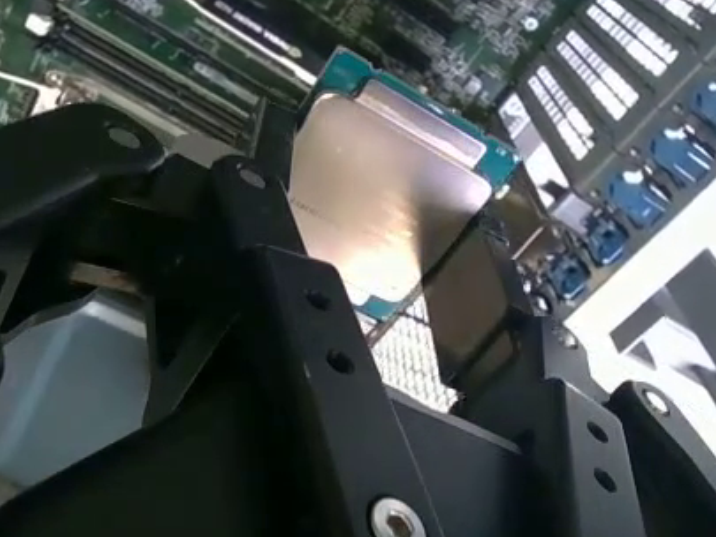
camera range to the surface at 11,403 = 34.4 cm
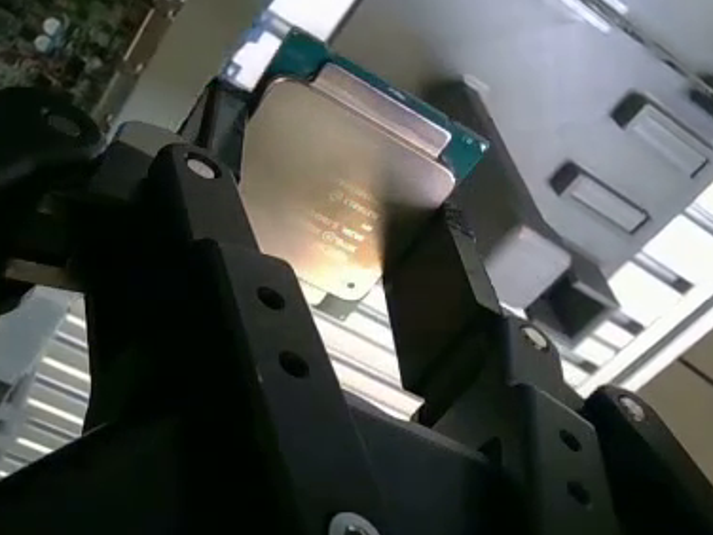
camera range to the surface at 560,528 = 8.1 cm
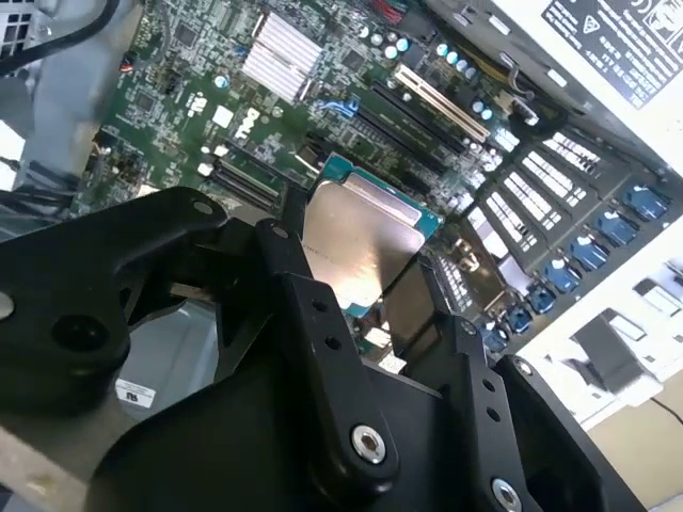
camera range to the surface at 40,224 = 38.4 cm
